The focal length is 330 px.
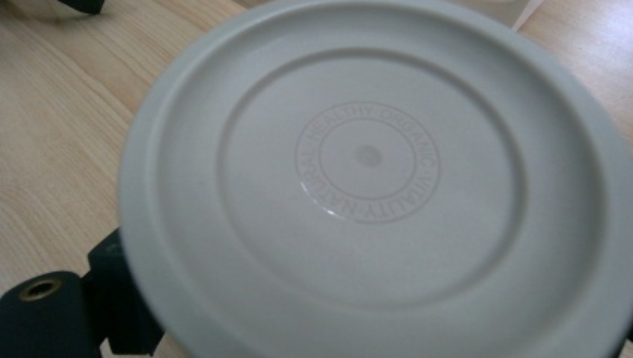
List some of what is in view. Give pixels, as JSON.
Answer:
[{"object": "lid", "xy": [373, 158]}]

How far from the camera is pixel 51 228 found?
0.136m

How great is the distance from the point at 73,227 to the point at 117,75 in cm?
9.1

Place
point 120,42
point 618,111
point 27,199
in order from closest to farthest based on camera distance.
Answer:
point 27,199
point 618,111
point 120,42

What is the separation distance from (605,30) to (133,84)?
0.282 metres

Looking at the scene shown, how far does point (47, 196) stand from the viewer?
0.471 feet

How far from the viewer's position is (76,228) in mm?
136

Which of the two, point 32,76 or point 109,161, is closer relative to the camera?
point 109,161

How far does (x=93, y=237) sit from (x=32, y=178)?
48 mm

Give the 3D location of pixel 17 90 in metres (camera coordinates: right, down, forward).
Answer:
(-0.163, -0.048, 0.176)

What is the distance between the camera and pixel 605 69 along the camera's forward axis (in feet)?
0.596

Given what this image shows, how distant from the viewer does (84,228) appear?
13.6cm

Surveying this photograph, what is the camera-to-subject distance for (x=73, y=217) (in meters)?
0.138

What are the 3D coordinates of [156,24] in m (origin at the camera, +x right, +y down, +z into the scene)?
(-0.101, -0.097, 0.204)

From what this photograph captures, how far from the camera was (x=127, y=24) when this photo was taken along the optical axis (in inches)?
8.02

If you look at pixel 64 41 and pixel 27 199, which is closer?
pixel 27 199

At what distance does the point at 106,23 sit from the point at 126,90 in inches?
2.59

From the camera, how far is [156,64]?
18.5 cm
